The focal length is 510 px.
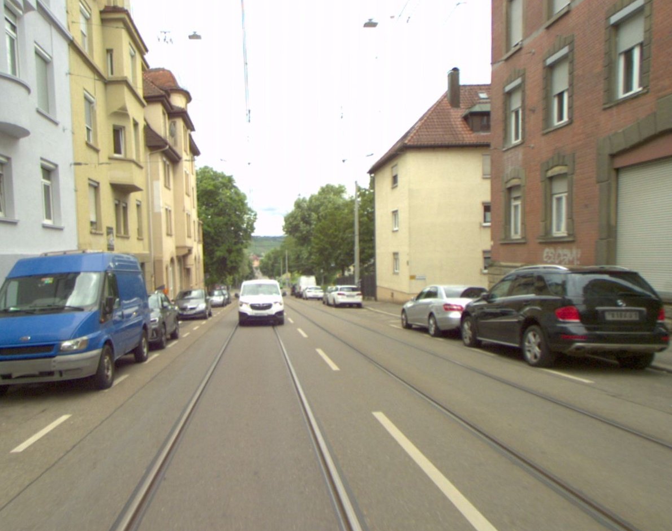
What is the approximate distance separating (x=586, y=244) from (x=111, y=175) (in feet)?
56.3

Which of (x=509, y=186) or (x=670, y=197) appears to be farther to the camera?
(x=509, y=186)

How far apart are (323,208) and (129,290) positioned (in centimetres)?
6930

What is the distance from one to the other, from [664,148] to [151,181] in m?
27.1

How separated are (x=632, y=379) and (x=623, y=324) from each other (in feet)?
4.09

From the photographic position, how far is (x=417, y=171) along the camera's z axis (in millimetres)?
31368

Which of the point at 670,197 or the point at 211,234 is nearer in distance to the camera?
the point at 670,197

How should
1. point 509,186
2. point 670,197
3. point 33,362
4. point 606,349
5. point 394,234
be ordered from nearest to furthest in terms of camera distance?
point 33,362
point 606,349
point 670,197
point 509,186
point 394,234

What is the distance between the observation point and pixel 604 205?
1441 centimetres

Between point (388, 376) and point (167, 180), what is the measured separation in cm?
2940

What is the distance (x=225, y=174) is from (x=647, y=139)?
5621 centimetres

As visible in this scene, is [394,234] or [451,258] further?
[394,234]

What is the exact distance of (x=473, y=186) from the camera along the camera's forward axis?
105 feet

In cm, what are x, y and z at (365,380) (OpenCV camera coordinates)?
(40, 197, 889)

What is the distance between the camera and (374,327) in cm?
1908

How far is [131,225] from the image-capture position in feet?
77.5

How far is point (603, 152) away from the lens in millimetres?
14459

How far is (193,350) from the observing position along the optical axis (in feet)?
43.5

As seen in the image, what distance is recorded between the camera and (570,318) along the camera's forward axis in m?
8.82

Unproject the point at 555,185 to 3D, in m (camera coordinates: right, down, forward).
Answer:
(6.38, -2.35, 16.99)

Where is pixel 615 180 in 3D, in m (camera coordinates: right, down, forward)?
(6.69, -2.08, 14.21)

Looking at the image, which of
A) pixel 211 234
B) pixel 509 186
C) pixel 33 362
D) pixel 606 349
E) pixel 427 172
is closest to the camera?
pixel 33 362

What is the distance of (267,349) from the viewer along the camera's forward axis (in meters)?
13.1
